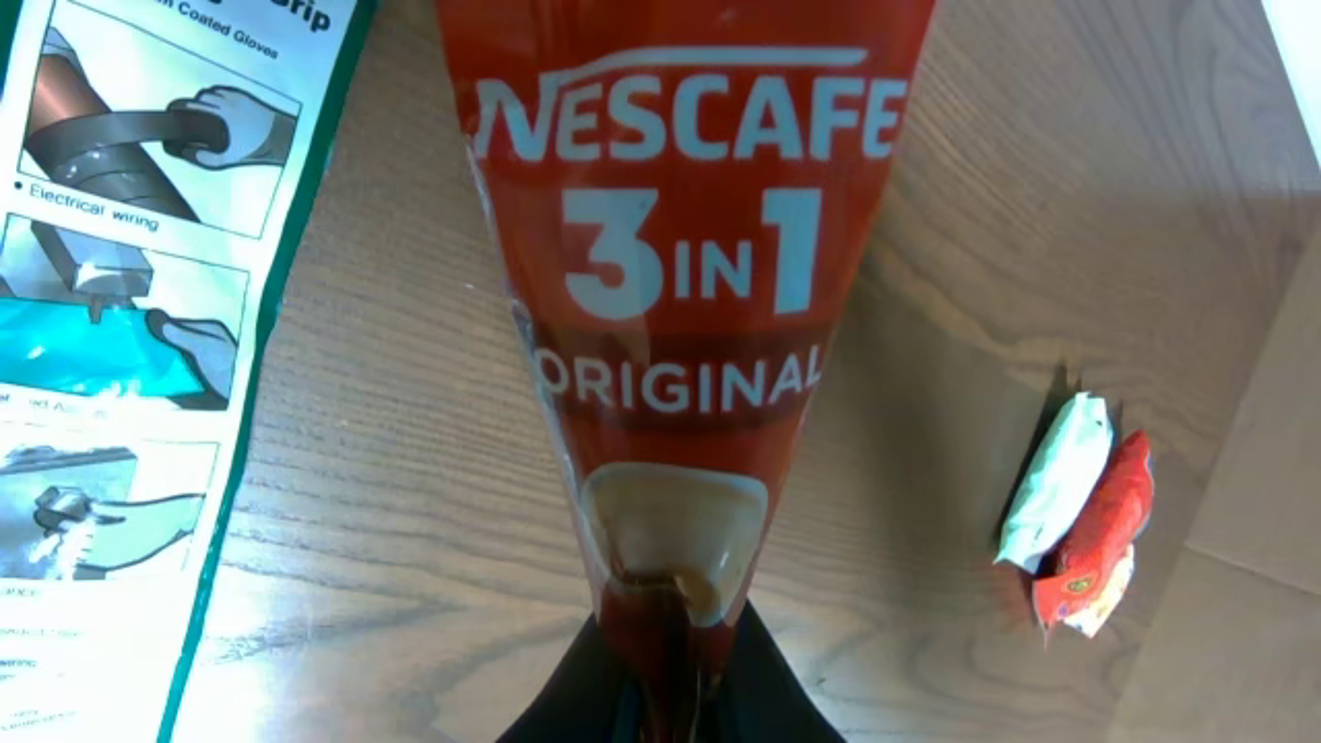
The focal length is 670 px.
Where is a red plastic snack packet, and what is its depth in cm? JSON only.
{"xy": [1107, 527], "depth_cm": 50.4}
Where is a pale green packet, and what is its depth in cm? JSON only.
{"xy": [172, 95], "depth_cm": 15.5}
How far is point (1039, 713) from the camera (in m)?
0.619
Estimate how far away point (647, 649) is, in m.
0.069
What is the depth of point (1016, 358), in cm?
43.5
